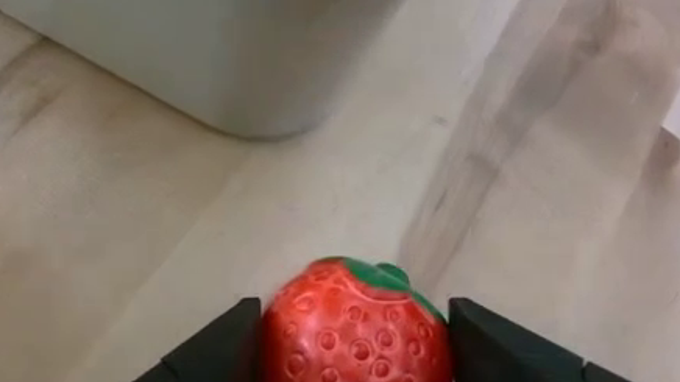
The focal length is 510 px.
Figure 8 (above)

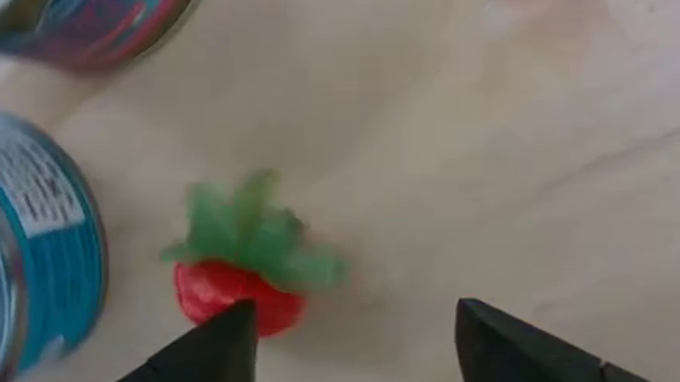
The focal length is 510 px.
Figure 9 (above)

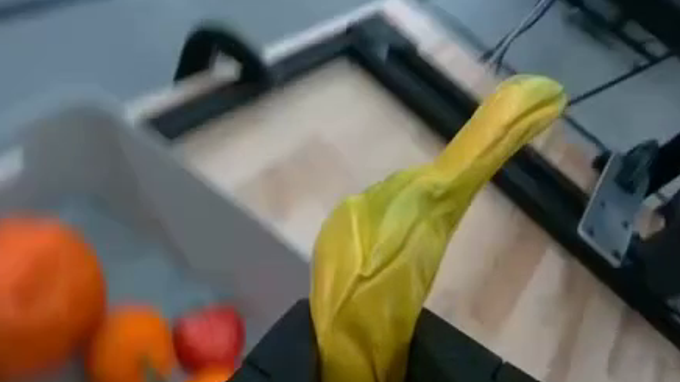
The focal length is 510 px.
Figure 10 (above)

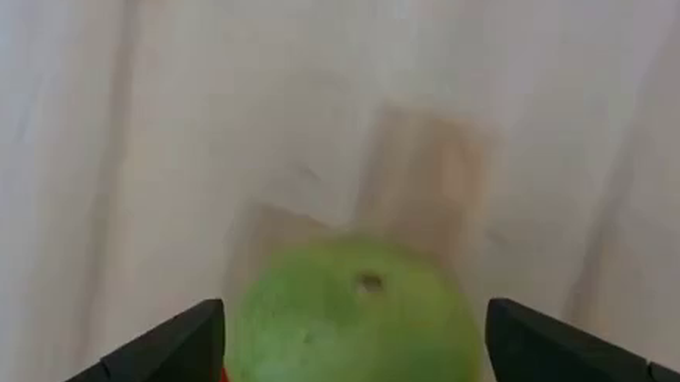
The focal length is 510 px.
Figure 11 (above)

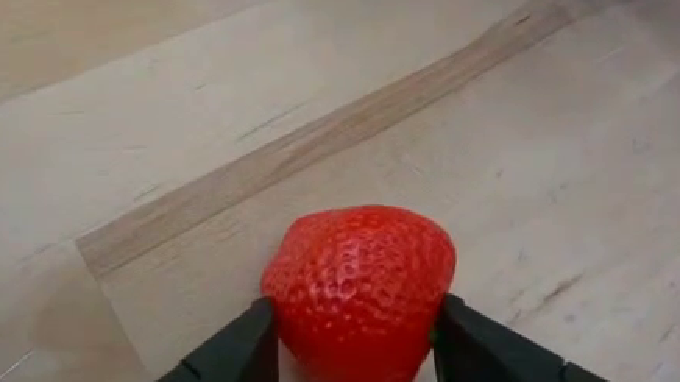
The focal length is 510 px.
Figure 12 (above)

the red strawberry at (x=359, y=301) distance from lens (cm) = 10
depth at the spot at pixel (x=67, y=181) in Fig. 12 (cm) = 12
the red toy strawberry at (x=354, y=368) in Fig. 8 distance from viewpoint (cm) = 9
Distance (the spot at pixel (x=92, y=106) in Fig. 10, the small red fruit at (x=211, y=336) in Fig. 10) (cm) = 13
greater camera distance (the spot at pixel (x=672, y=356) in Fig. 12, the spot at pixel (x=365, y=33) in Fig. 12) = spot at pixel (x=365, y=33) in Fig. 12
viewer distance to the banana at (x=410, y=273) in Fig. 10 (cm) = 8
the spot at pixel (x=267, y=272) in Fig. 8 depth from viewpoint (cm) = 11
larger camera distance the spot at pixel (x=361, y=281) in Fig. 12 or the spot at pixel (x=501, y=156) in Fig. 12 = spot at pixel (x=501, y=156) in Fig. 12
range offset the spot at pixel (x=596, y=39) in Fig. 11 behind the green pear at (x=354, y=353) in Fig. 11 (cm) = 5
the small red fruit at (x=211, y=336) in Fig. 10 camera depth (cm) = 26
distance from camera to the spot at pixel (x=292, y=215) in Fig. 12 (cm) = 13
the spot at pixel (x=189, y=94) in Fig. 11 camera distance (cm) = 19
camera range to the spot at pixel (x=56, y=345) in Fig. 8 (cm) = 10
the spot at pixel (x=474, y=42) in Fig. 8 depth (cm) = 15
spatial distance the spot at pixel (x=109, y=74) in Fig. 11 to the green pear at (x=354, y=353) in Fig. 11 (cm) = 15
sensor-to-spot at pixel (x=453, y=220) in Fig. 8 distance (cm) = 13
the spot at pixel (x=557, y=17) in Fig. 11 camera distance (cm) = 18
